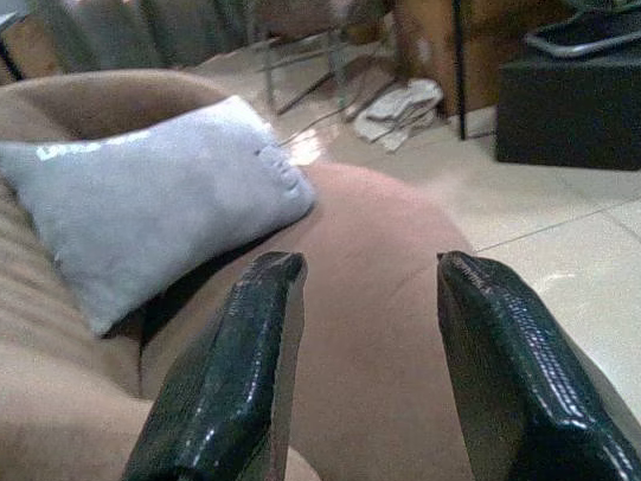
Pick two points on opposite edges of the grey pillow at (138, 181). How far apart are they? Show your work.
Real size ≈ 36.3 cm
Endpoints: (42, 239), (255, 113)
Size in the image = √((255 − 42)² + (239 − 113)²) = 247 px
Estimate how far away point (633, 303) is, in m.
0.96
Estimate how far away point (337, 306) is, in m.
0.61
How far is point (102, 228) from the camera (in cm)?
60.0
